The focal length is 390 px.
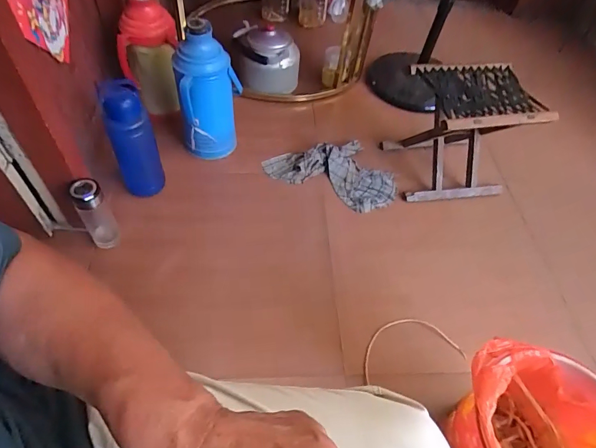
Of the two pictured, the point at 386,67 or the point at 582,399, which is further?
the point at 386,67

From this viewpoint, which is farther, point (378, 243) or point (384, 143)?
point (384, 143)

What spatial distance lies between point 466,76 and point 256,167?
64.4 cm

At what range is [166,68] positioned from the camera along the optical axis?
3.506 feet

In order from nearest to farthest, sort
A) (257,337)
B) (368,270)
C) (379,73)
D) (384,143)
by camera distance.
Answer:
(257,337), (368,270), (384,143), (379,73)

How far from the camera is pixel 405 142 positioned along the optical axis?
1.250 metres

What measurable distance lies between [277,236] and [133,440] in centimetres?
82.9

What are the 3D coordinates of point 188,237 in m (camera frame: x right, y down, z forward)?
(-0.287, 0.036, 1.021)

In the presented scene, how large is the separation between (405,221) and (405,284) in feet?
0.669

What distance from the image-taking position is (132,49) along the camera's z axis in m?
1.037

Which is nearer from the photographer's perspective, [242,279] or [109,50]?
[242,279]

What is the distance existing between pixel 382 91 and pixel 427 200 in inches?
21.39

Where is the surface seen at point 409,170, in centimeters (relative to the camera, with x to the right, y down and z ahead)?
(34.7, -16.7, 121.6)

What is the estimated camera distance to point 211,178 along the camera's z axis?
3.788 feet

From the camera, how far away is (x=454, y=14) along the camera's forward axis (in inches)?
80.27

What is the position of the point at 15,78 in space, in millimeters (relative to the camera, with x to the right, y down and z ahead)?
(-479, -246, 659)

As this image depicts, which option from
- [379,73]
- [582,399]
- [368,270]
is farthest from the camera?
[379,73]

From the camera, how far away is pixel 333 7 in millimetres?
1864

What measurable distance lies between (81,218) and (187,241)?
0.248 m

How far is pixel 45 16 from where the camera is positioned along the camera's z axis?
81.8cm

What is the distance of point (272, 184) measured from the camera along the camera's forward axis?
1.151 metres

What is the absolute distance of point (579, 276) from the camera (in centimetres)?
105.3

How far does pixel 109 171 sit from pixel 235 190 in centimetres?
34.8
